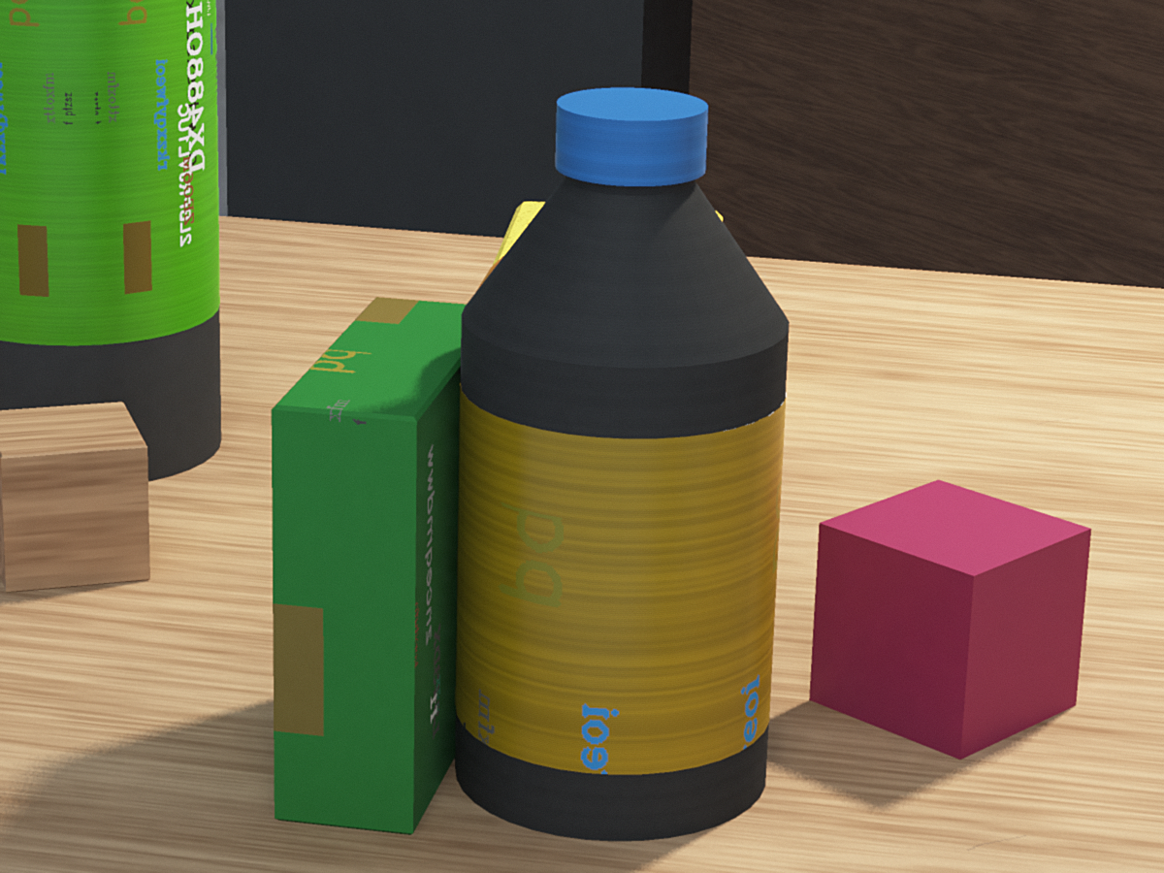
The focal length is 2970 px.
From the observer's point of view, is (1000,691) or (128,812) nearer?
(128,812)

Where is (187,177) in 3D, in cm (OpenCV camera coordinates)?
(-10.4, -6.8, 78.4)

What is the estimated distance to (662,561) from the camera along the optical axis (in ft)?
1.92

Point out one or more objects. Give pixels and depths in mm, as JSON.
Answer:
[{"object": "block", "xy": [949, 616], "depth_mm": 639}, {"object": "cube", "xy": [73, 498], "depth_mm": 719}]

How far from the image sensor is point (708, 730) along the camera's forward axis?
0.60 metres

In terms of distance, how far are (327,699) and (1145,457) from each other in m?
0.33

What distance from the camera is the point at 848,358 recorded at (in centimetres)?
92.2

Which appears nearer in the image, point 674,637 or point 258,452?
point 674,637

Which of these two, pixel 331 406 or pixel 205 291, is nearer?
pixel 331 406

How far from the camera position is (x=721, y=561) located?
1.942ft

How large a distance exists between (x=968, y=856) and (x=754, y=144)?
344.8cm

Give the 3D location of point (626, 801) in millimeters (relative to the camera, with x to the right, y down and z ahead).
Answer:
(9, 74, 602)

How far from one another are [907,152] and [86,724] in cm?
318.4

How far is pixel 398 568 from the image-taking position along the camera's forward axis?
586 millimetres

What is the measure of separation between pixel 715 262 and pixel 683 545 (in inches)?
2.21

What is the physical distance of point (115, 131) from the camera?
2.509ft

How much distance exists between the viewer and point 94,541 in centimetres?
72.4

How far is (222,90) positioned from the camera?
156.43 inches
